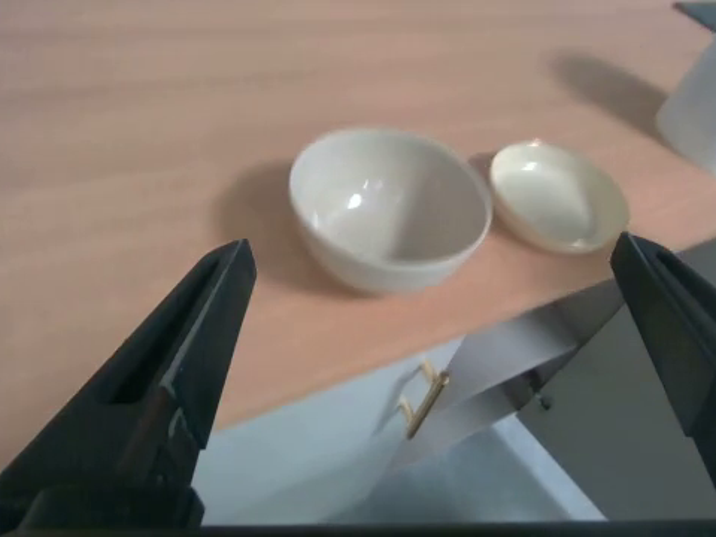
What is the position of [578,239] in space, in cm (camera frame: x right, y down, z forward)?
(20.9, -2.8, 44.6)

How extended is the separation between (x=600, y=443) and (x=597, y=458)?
0.04 metres

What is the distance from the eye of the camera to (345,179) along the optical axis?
401mm

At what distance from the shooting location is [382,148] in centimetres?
40.4

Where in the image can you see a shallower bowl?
[558, 194]

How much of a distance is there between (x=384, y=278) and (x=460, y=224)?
0.296 ft

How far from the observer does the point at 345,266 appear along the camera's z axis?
332mm

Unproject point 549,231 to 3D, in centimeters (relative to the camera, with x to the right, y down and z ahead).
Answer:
(18.1, -3.4, 44.6)

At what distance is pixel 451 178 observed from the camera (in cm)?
39.4

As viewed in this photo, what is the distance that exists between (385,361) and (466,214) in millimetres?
130

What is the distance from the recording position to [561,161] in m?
0.50

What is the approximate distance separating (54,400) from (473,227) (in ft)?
0.96

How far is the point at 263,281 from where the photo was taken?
0.37m

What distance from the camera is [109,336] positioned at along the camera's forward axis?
0.33m

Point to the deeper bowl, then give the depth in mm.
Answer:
[390,208], 415 mm

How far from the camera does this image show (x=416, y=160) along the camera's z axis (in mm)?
406
